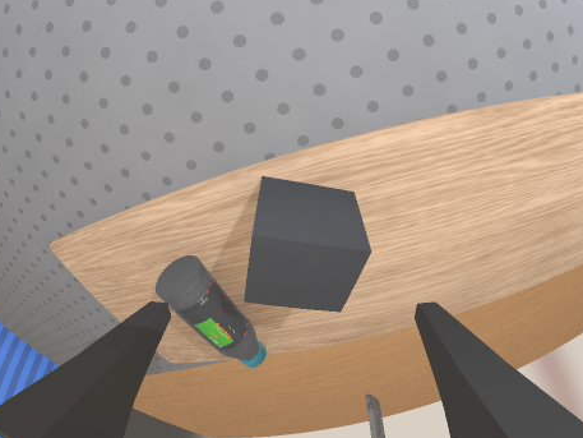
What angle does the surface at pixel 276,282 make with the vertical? 90 deg
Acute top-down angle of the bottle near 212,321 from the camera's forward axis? 21 deg
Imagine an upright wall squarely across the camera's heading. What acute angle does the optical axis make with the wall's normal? 52 deg
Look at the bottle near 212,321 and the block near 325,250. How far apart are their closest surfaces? 0.040 meters
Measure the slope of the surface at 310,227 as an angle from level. 90 deg
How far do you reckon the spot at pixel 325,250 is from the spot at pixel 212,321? 0.126 meters
